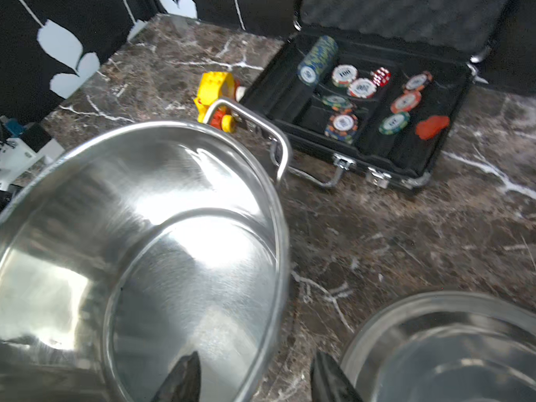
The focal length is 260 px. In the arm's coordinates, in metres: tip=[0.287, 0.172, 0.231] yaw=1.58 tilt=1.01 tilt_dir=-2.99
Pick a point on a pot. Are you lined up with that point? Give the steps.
Pot: pixel (74, 257)
Where the gripper would land if lowered straight down: (299, 374)
Error right in the image ≈ -0.238 m
Error up in the image ≈ 0.107 m
Image right, in the arm's axes = (cos(yaw), sin(yaw)) = (cos(1.58), sin(1.58)) = (-0.009, 1.000)
Image up, in the arm's axes = (-sin(yaw), cos(yaw)) = (-1.000, -0.009)
Move = error right × image right + error up × image up = -0.238 × (-0.009, 1.000) + 0.107 × (-1.000, -0.009) = (-0.105, -0.239) m
Target = tip + move = (0.287, 0.172) + (-0.105, -0.239) = (0.182, -0.067) m
Distance to move = √((-0.105)² + (-0.239)²) = 0.261 m
Lined up (within 0.02 m)? 0.261 ≥ 0.02, so no
